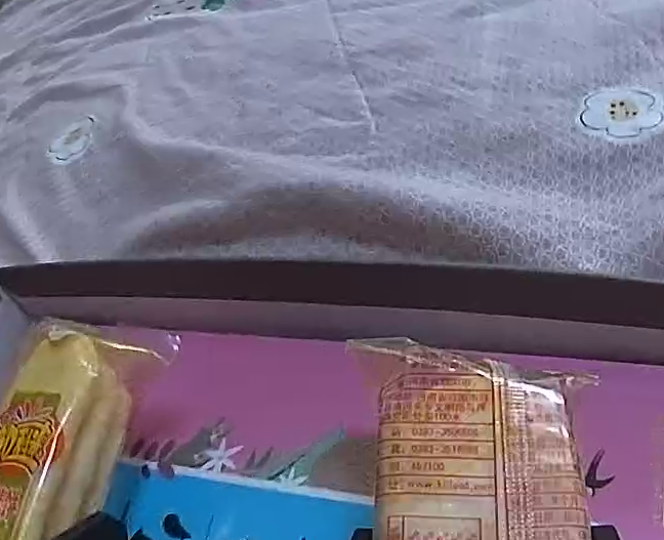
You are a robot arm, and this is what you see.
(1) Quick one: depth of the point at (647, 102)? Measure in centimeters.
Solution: Close to 21.8cm.
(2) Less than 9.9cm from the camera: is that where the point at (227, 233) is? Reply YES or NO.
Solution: NO
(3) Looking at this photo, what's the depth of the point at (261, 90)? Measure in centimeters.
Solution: Maybe 29.2cm.
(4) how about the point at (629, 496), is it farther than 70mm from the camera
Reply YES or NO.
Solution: YES
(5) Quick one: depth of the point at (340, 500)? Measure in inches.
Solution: It's about 6.3in away.
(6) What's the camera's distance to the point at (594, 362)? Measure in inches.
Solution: Estimated at 6.3in.
